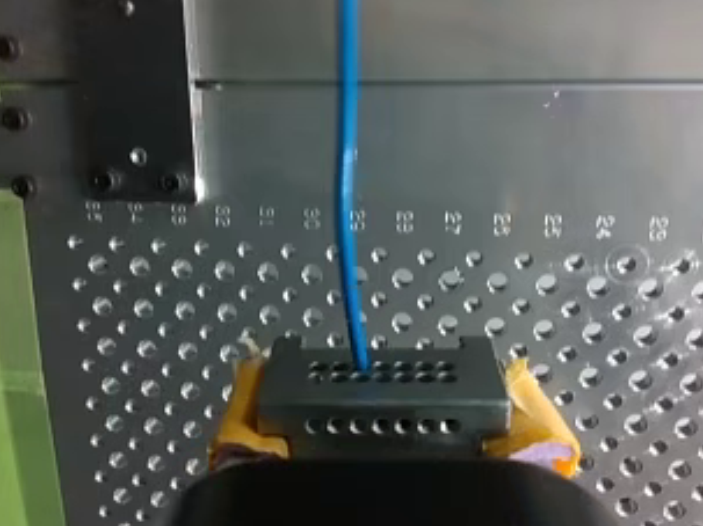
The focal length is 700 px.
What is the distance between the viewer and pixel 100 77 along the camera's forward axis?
0.979 feet

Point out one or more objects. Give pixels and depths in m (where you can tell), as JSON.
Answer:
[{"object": "worktop", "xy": [690, 371], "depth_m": 0.284}, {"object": "blue cable", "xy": [346, 163]}]

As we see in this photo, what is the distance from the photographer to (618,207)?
274mm

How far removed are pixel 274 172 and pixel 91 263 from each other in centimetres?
9.8

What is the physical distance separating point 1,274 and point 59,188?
0.054 metres

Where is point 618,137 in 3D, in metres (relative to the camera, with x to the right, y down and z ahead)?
(0.103, -0.048, 0.268)

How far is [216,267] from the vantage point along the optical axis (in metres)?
0.313

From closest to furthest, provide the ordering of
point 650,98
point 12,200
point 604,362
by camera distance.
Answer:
point 650,98 < point 604,362 < point 12,200

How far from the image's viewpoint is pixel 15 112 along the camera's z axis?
30.9 cm

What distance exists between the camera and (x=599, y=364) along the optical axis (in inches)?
11.42

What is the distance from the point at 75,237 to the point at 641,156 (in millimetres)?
245

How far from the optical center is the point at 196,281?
1.037ft

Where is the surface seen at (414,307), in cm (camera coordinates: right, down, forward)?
(2.7, 1.9, 29.9)

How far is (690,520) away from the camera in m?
0.299

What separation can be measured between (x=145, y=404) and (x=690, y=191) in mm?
258

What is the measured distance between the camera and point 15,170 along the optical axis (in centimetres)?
31.9

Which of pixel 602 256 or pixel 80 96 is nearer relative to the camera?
pixel 602 256

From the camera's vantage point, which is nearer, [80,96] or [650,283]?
[650,283]
